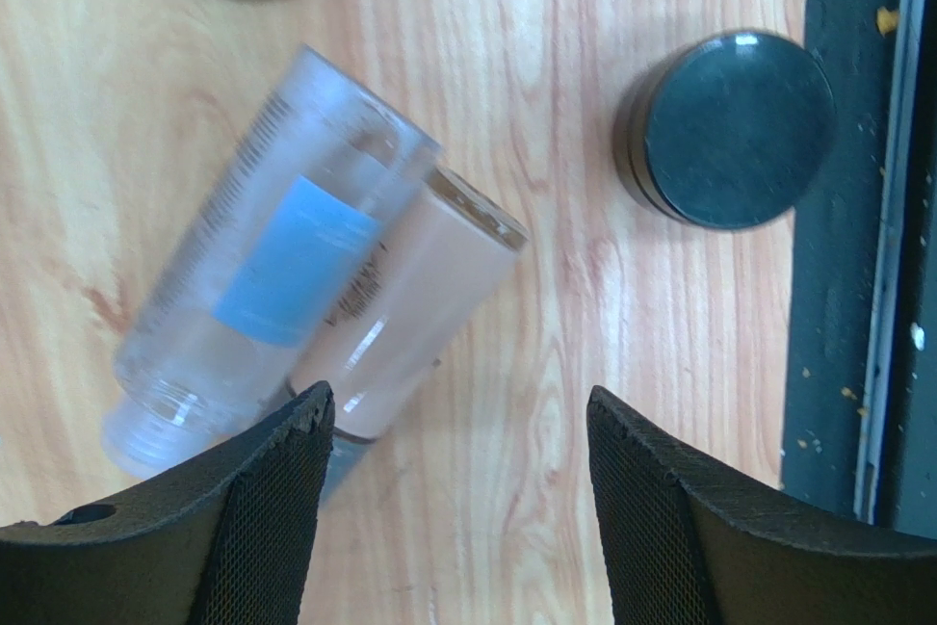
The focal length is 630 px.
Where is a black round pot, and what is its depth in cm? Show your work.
Position in the image: (728, 127)
Opposite edges: (725, 32), (725, 230)
Apparent span = 230 - 32 = 198 px
True span ≈ 4.4 cm
Depth = focal length * true span / apparent span = 630 * 4.4 / 198 = 14.0 cm
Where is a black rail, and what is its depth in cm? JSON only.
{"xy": [908, 263], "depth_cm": 18.7}
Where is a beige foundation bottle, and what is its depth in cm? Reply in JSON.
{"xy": [417, 311], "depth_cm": 15.8}
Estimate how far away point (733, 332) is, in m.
0.189
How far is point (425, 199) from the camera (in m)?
0.148
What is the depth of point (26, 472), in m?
0.200
